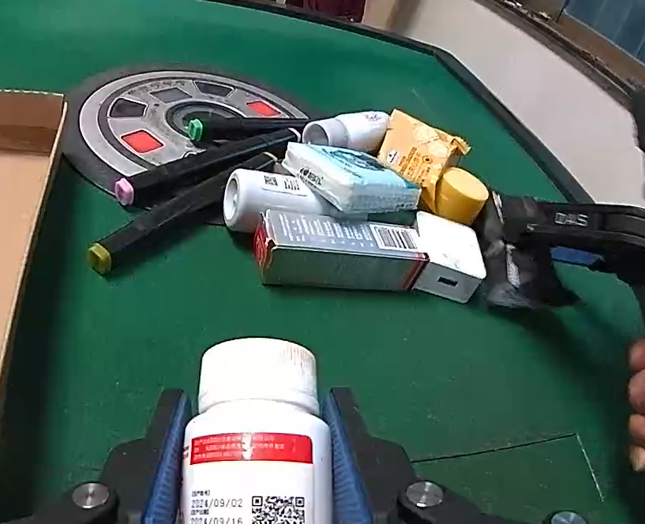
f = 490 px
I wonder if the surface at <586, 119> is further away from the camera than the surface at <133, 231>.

Yes

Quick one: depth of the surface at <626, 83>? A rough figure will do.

Approx. 1073 millimeters

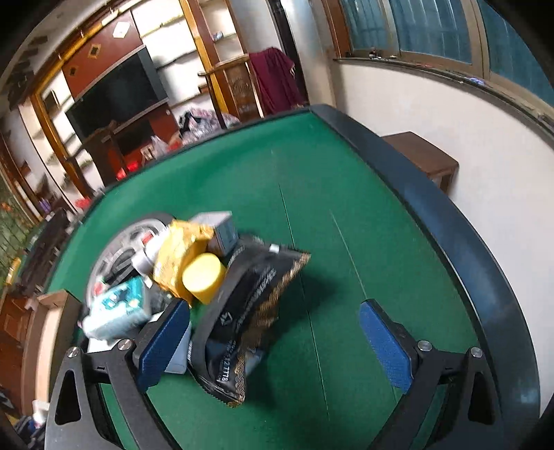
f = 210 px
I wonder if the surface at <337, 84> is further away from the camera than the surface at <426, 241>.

Yes

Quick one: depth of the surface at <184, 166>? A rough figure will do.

Approx. 440 millimeters

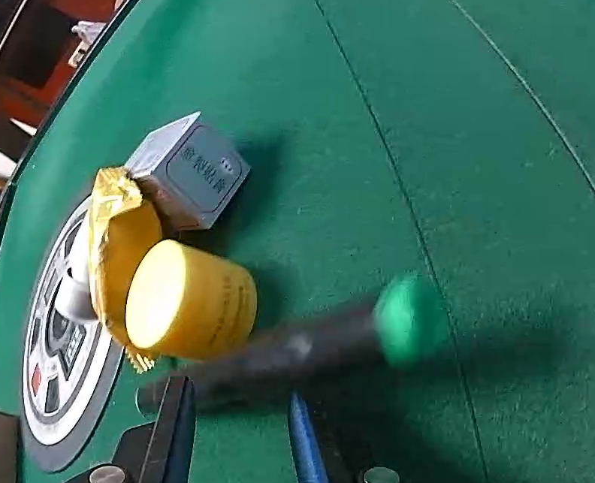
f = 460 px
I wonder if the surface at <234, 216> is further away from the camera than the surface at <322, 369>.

Yes

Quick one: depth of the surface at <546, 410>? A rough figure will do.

Approx. 90 millimeters

